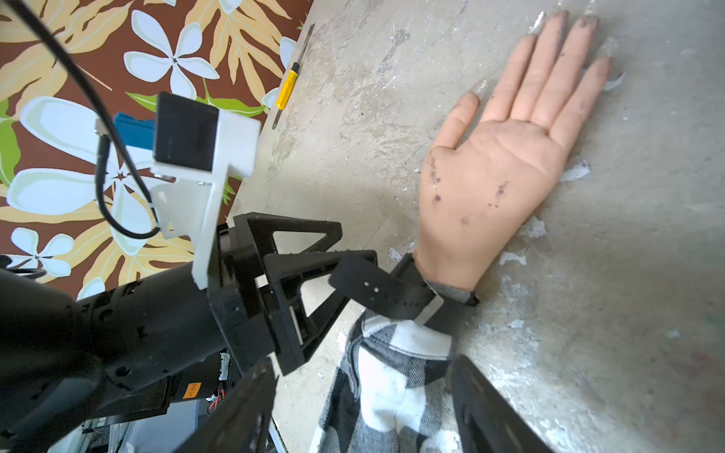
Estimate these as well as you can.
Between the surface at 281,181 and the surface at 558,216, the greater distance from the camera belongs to the surface at 281,181.
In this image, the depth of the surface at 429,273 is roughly 163 millimetres.
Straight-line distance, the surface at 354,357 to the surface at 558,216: 157 millimetres.
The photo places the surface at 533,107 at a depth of 166 millimetres.
